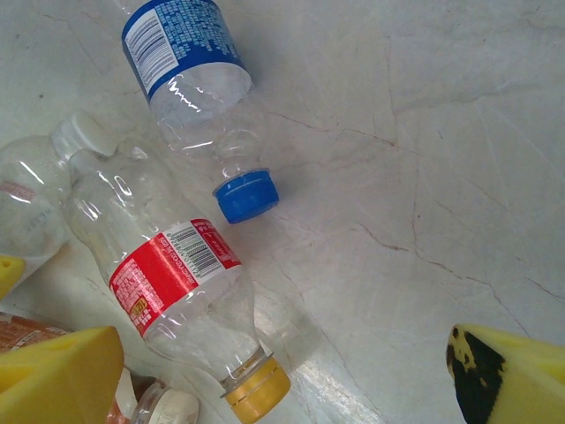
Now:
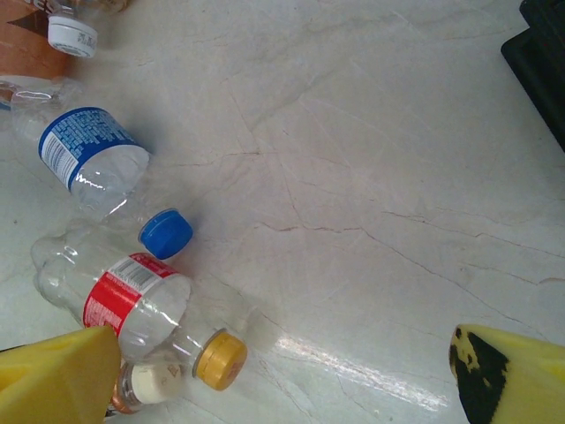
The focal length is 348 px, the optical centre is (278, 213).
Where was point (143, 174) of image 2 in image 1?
[245, 111]
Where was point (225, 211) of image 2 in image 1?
[321, 194]
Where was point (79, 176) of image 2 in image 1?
[173, 83]
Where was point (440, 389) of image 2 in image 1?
out of view
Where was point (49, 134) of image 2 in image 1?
[150, 12]
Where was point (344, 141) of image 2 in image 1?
[513, 177]
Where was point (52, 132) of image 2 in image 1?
[154, 11]
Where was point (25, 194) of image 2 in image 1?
[64, 69]
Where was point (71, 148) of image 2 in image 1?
[174, 43]
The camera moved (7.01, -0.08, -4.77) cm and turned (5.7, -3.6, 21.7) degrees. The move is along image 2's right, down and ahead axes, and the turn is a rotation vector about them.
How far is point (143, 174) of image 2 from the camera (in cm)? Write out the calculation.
Match in image 1: (245, 111)
Lens distortion: small
With the camera's turn undone = (245, 111) rotated by (-5.7, 3.6, -21.7) degrees = (239, 162)
Shift in x = 239 - 143 = 96 px
Pixels from centre = 239 - 278 = -39 px
Depth = (focal length * move right - pixels from centre * move ahead) / shift = (348 * 7.01 - (-39) * (-4.77)) / 96 = (2439.48 - 186.03) / 96 = 2253.45 / 96 = 23.5 cm
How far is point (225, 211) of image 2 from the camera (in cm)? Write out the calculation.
Match in image 1: (321, 194)
Lens distortion: small
With the camera's turn undone = (321, 194) rotated by (-5.7, 3.6, -21.7) degrees = (339, 209)
Shift in x = 339 - 225 = 114 px
Pixels from centre = 339 - 278 = 61 px
Depth = (focal length * move right - pixels from centre * move ahead) / shift = (348 * 7.01 - 61 * (-4.77)) / 114 = (2439.48 - (-290.97)) / 114 = 2730.45 / 114 = 24.0 cm
